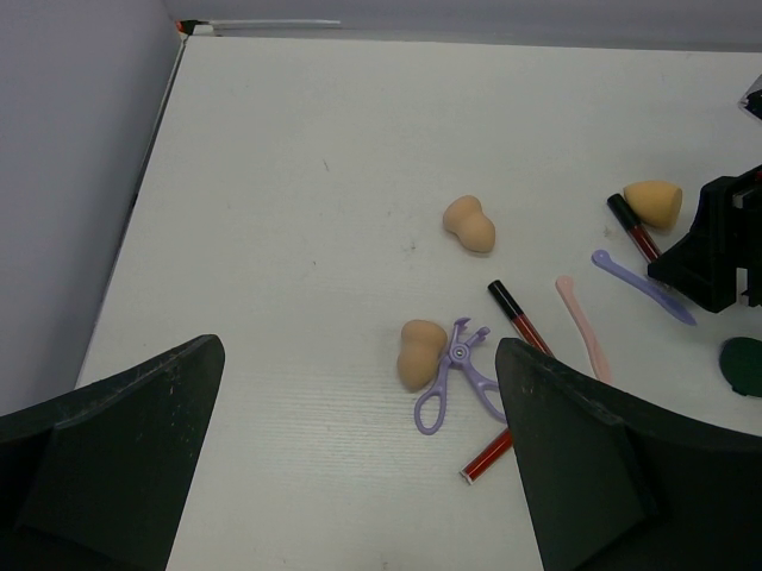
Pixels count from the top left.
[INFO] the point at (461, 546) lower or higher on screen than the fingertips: Lower.
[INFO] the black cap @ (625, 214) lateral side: Right.
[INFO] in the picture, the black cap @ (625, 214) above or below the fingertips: Above.
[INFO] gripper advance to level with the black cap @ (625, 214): 0.26 m.
